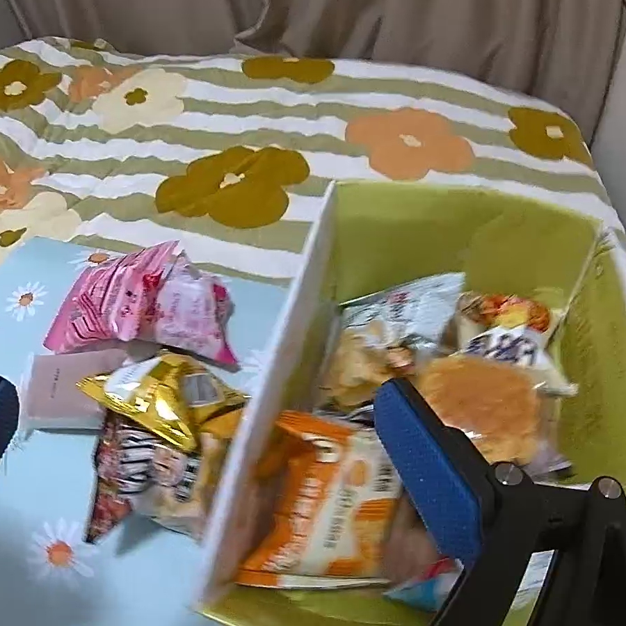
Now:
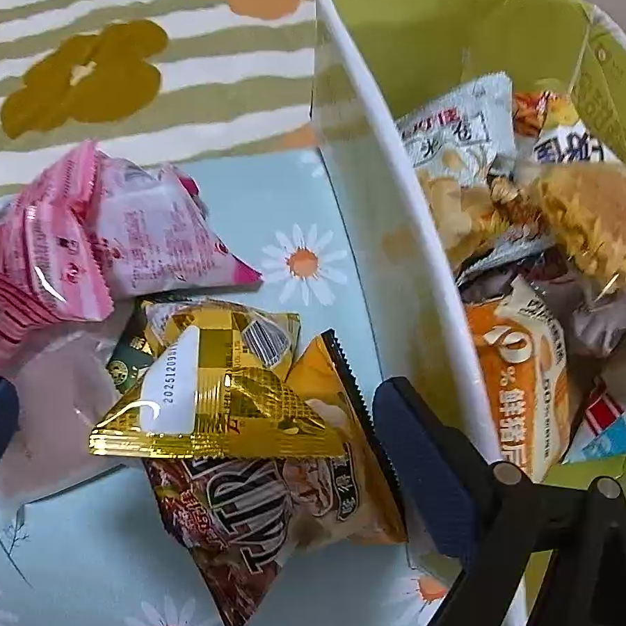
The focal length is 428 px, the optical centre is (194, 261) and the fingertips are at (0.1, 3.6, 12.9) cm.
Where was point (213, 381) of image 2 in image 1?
[148, 383]
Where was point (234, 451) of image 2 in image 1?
[135, 418]
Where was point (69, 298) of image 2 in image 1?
[117, 324]
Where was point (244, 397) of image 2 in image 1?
[158, 398]
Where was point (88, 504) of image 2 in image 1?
[72, 443]
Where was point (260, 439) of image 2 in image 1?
[152, 420]
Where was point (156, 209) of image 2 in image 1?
[188, 297]
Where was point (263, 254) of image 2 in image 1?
[250, 353]
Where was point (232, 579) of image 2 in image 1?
[106, 505]
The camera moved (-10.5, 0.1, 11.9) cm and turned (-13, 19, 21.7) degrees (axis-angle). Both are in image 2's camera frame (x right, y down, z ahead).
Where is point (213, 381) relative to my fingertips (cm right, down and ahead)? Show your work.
In image 1: (148, 383)
Lens distortion: small
With the camera's turn undone = (148, 383) rotated by (13, -19, -21.7) degrees = (36, 325)
Shift in x = 36 − 213 = -177 px
Pixels from centre = 36 − 194 = -158 px
Depth = (focal length × move right − pixels from centre × move ahead) ÷ shift = (428 × (-10.5) − (-158) × 11.9) ÷ (-177) = (-4494 − (-1880.2)) ÷ (-177) = -2613.8 ÷ (-177) = 14.8 cm
Right of the camera = (x − centre x) × depth ÷ focal length = (213 − 194) × 14.8 ÷ 428 = 0.7 cm
Down from the camera = (y − centre y) × depth ÷ focal length = (381 − 261) × 14.8 ÷ 428 = 4.1 cm
From the fingertips = (right, down, depth) − fingertips = (0.7, 4.1, 14.8) − (0.1, 3.6, 12.9) = (0.6, 0.5, 1.9) cm
Between the fingers? no
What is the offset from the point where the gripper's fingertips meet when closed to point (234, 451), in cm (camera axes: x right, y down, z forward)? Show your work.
In image 1: (135, 418)
Lens distortion: significant, but it mostly cancels in the depth
With the camera's turn undone = (135, 418) rotated by (13, -19, -21.7) degrees = (38, 362)
Shift in x = 38 − 234 = -196 px
Pixels from centre = 38 − 194 = -156 px
Depth = (focal length × move right − pixels from centre × move ahead) ÷ shift = (428 × (-10.5) − (-156) × 11.9) ÷ (-196) = (-4494 − (-1856.4)) ÷ (-196) = -2637.6 ÷ (-196) = 13.5 cm
Right of the camera ≈ 1.3 cm
Down from the camera ≈ 6.4 cm
From the fingertips = (right, down, depth) − fingertips = (1.3, 6.4, 13.5) − (0.1, 3.6, 12.9) = (1.2, 2.8, 0.6) cm
Between the fingers? no
